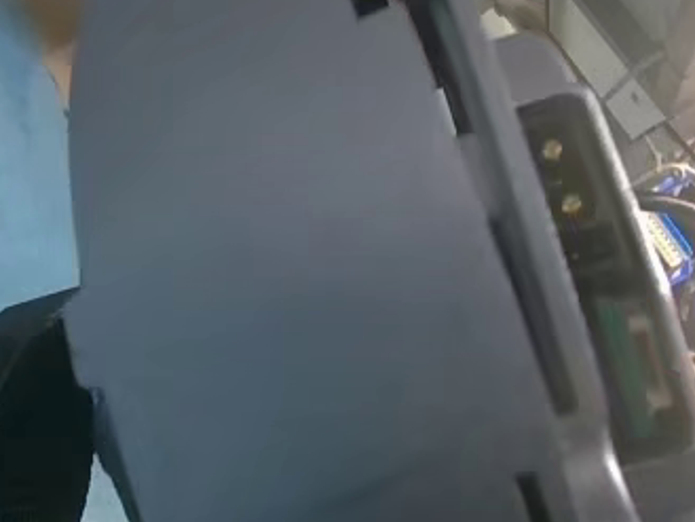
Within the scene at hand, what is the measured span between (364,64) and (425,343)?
0.02 m

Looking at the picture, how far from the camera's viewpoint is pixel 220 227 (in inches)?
2.42

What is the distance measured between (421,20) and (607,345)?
0.110 ft

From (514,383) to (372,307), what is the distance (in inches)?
0.44

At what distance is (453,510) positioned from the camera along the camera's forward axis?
0.193 feet

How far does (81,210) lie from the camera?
0.210ft

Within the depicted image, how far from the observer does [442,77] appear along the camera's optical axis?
6.4 cm

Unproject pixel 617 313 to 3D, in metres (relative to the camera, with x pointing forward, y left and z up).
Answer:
(0.077, -0.024, -0.005)

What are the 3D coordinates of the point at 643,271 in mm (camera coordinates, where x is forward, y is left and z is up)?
(77, -27, -1)

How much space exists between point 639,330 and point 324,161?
1.35 inches

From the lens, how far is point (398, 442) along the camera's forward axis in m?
0.06

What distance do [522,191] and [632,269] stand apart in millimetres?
21

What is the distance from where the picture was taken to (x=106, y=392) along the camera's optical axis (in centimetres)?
6.0

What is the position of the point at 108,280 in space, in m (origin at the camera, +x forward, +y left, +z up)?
(0.061, 0.018, -0.001)

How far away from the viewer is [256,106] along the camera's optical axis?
0.209 ft

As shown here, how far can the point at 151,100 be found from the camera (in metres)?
0.07

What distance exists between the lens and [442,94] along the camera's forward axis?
6.2 centimetres
